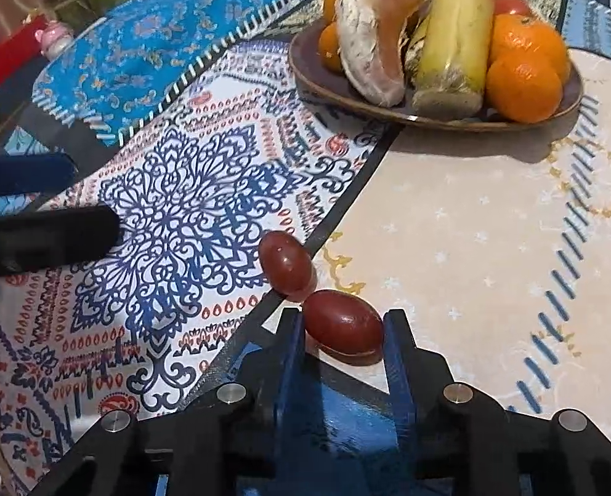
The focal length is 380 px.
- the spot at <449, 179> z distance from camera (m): 0.167
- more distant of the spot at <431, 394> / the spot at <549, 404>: spot at <549, 404>
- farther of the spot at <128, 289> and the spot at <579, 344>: spot at <128, 289>
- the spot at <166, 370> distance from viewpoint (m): 0.134
